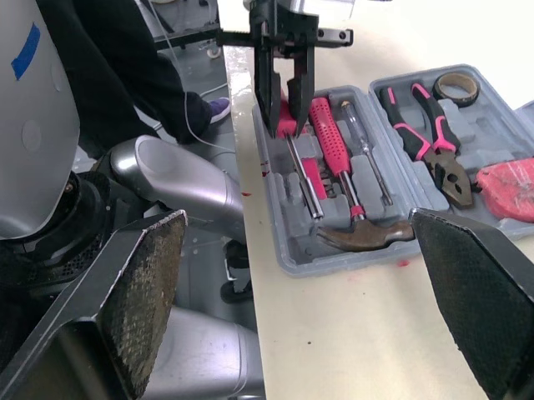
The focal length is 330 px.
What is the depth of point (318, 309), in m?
0.24
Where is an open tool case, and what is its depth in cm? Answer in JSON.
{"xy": [288, 242], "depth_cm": 26.3}
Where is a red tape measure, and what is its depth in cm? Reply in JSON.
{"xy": [510, 178], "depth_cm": 26.6}
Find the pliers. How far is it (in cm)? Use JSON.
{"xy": [451, 177], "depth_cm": 28.0}
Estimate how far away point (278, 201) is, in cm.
28.2
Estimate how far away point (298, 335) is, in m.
0.23
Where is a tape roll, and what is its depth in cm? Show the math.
Location: (457, 83)
Opposite edges: (436, 80), (477, 95)
Span in the image = sqrt((477 - 436)^2 + (95 - 80)^2) = 44 px
Real span ≈ 4.3 cm
Depth = focal length * real span / span in the image = 330 * 4.3 / 44 = 32.2 cm
